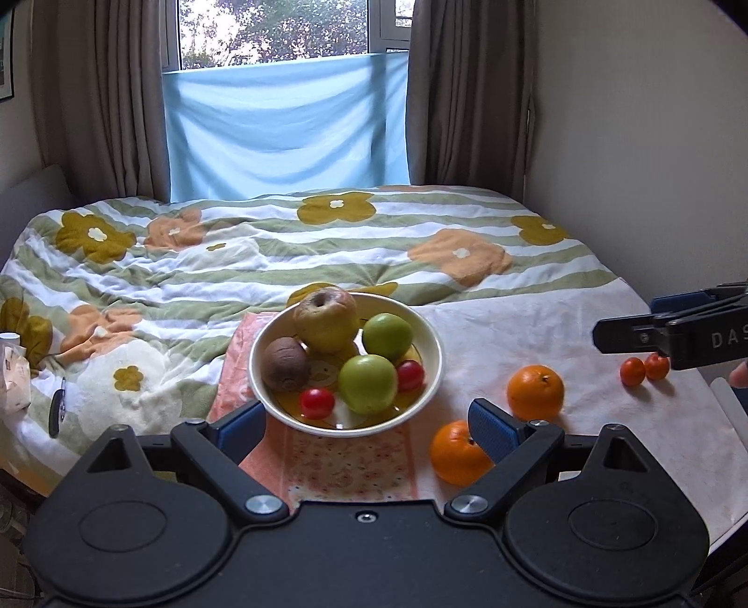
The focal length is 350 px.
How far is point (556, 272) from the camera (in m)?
0.84
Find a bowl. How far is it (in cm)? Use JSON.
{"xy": [427, 349], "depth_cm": 36.7}
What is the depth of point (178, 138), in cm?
124.7
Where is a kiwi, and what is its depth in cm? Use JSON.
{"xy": [284, 366], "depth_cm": 32.5}
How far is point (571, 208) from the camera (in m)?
1.15
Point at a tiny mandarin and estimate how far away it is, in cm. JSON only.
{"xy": [536, 387], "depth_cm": 29.5}
